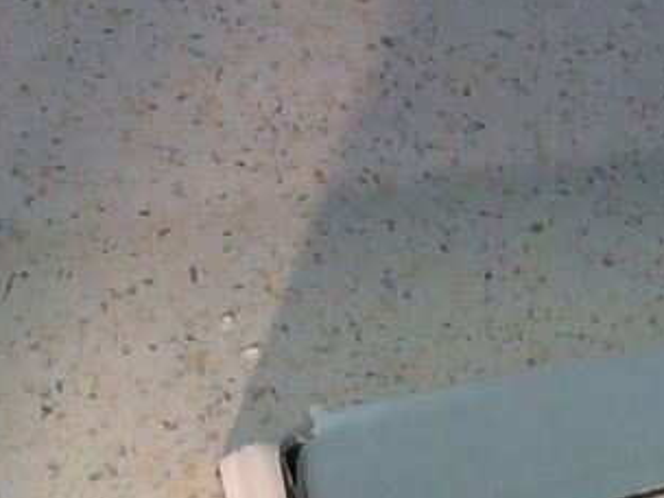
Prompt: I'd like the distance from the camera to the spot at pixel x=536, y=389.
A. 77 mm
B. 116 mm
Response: B

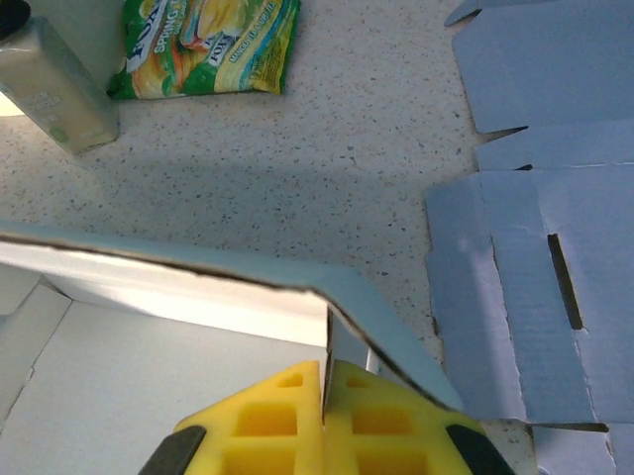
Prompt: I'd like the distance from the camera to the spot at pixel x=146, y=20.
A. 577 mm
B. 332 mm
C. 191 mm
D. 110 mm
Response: B

